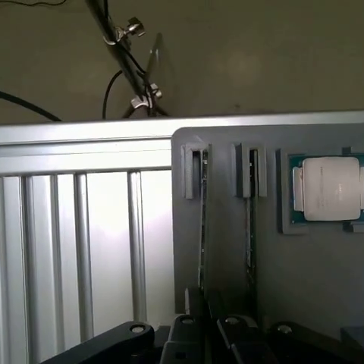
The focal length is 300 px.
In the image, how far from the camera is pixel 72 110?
42.37 inches

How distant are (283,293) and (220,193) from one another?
8.3 centimetres

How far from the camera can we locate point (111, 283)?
0.714 feet

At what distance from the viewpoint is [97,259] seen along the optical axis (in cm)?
21.8

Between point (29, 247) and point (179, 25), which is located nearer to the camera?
point (29, 247)

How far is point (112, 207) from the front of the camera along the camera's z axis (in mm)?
219

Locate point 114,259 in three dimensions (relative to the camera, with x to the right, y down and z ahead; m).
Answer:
(-0.050, 0.057, 0.218)

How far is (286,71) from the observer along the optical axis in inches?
42.69

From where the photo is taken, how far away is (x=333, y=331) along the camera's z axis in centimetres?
20.9

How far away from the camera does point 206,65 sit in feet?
3.547

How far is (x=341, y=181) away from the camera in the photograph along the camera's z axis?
19.7 centimetres

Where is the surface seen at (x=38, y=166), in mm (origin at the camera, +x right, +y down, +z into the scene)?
(-105, -11, 217)

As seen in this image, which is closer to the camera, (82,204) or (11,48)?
(82,204)

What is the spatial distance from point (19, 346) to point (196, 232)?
6.14 inches

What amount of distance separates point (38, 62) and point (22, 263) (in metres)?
1.079

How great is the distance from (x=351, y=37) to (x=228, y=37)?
17.73 inches

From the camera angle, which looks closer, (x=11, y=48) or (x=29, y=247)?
(x=29, y=247)

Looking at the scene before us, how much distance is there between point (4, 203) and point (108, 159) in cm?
8.4

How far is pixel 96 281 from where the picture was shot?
218mm

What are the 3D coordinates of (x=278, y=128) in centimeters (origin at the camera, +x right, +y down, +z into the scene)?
(6.8, -3.8, 21.1)

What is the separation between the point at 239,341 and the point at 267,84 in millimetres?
1108
